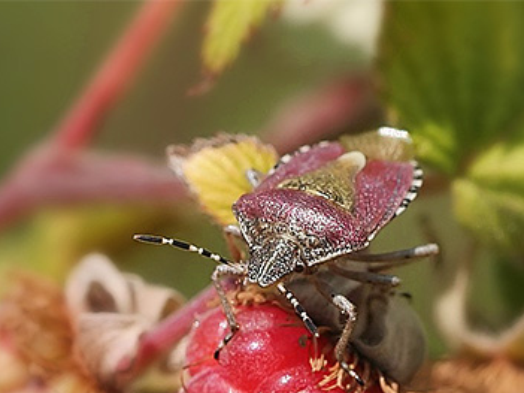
Input: I'd like the distance from the camera to the shield bug at <320, 220>.
A: 96 mm
B: 262 mm
C: 158 mm
Output: A
